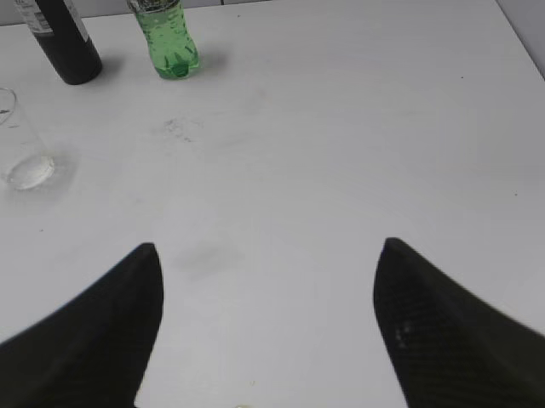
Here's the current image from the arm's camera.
Estimate depth: the spot at pixel 502,342. In inches, please. Answer in a sentence. As far as I can tell, the spot at pixel 502,342 is 2.8 inches from the camera.
How far does the camera sit from the spot at pixel 391,81 (inches)? Answer in a sentence. In this image, the depth of the spot at pixel 391,81 is roughly 19.9 inches.
So how far away from us is the spot at pixel 501,280 in this picture (inches)? Tell me briefly. The depth of the spot at pixel 501,280 is 13.5 inches.
